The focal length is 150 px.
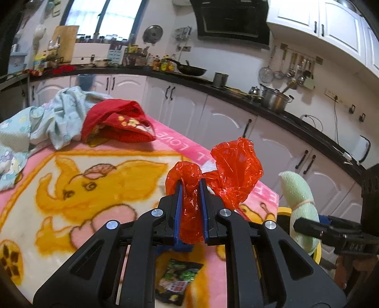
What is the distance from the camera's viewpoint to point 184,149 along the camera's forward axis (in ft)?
1.582

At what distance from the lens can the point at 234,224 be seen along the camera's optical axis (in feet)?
0.220

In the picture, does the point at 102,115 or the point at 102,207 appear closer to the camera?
the point at 102,207

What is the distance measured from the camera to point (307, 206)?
5.11 inches

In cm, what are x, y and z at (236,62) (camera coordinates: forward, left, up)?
(126.4, -48.5, 92.2)

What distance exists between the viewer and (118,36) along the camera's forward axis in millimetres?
1301

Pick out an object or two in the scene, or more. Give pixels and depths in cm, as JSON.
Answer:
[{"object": "crumpled red plastic bag", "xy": [222, 170], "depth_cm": 13.7}]

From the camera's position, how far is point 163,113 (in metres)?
1.356

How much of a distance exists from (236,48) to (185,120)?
0.984 meters

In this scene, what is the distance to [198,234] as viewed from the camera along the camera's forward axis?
0.104 m

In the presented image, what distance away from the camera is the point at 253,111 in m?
0.796

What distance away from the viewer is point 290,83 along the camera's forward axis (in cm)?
72.0

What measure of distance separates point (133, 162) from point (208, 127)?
0.776 metres

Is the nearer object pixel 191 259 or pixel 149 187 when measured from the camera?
pixel 191 259

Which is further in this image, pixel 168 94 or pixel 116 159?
pixel 168 94

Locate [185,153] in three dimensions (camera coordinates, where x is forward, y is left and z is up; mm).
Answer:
(461, 11, -9)

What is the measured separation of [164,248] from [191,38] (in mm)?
2140

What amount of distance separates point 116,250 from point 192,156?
411 mm
